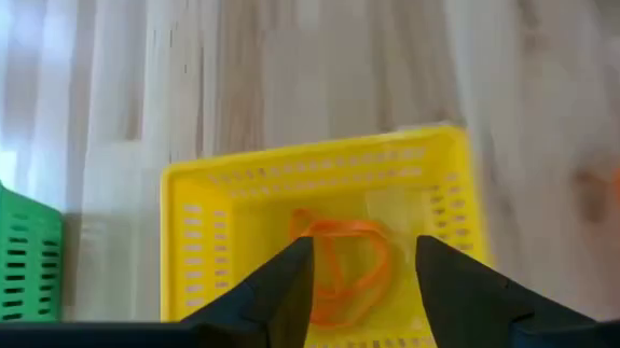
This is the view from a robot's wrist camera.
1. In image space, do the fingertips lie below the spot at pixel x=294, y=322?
No.
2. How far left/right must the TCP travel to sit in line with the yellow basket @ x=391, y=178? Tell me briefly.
Estimate: 21 millimeters to the right.
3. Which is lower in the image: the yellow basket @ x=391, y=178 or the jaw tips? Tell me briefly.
The jaw tips are lower in the image.
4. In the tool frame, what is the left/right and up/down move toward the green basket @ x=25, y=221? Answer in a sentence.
It's 198 millimeters to the left and 32 millimeters down in the gripper's frame.
